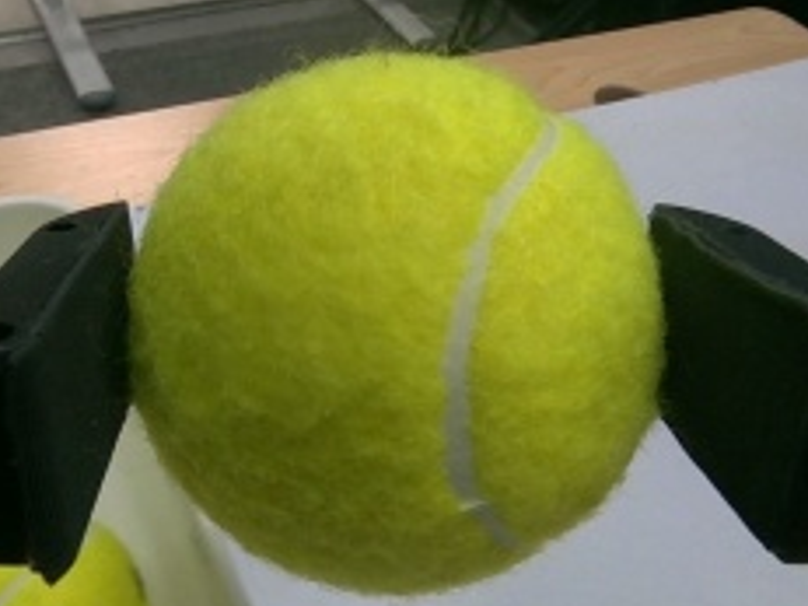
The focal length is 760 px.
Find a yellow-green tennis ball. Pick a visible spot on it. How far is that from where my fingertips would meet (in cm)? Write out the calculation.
Where the fingertips would meet: at (372, 289), depth: about 10.8 cm
Yellow-green tennis ball: at (397, 313), depth: about 8.0 cm
Ahead = object depth - fingertip depth = 8.0 - 10.8 = -2.8 cm
Right of the fingertips: about 0.1 cm
Down from the fingertips: about 0.4 cm
Straight-line distance = sqrt(ahead^2 + right^2 + down^2) = sqrt((-2.8)^2 + 0.1^2 + 0.4^2) = 2.8 cm
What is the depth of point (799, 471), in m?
0.081
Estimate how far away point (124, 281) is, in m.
0.105
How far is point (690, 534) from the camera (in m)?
0.282
